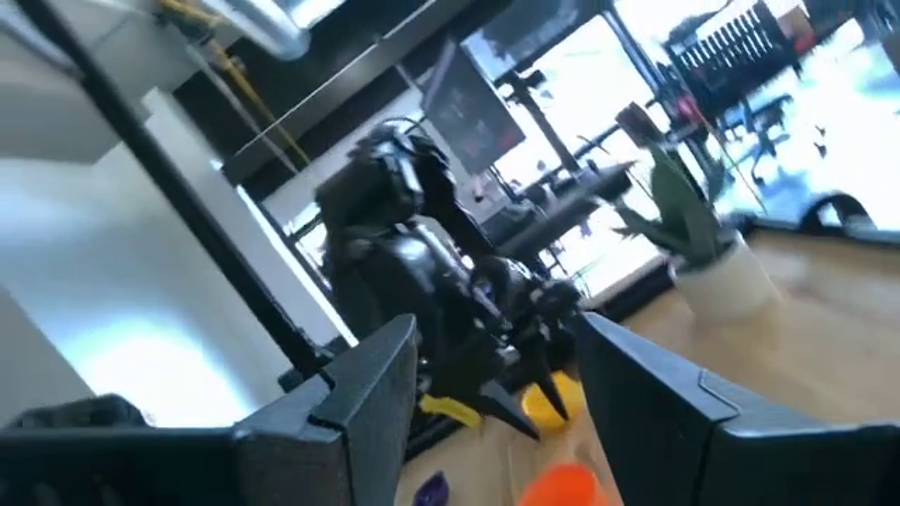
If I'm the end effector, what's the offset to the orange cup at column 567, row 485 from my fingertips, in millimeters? right by 85, down by 283, forward by 215
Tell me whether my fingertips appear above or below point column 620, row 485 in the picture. above
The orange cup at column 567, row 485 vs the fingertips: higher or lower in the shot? lower
